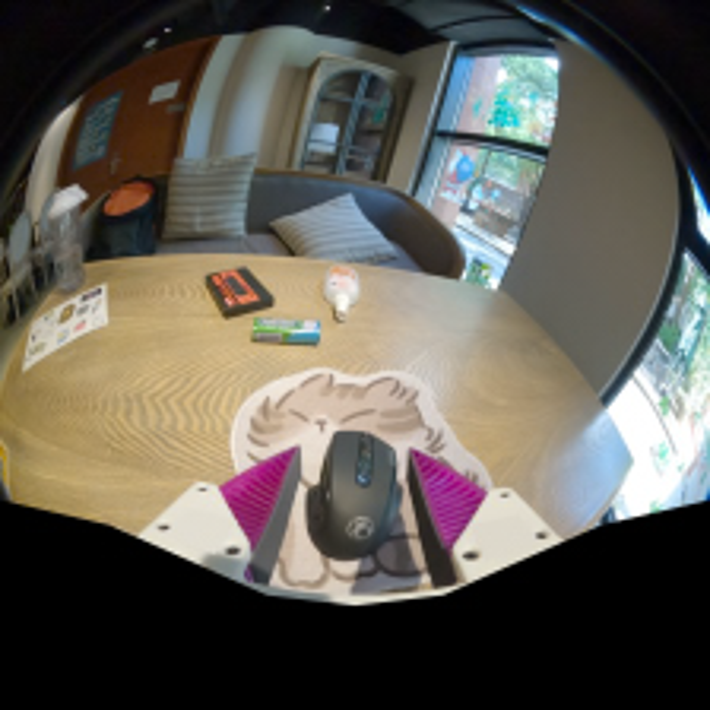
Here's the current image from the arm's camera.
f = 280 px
Is it the case that the spot at <194, 515> is closer to the camera than the spot at <217, 454>?
yes
Is it the case that the spot at <293, 137> is closer to the camera than the spot at <328, 318>?
no
Is it the case that the spot at <207, 470> is closer to the camera than the spot at <163, 328>?
yes
the depth at the spot at <229, 331> (inches)?
13.4 inches
If you measured straight from the spot at <217, 454> to the spot at <163, 328> with a ruler, what would you get (inches)?
8.3 inches
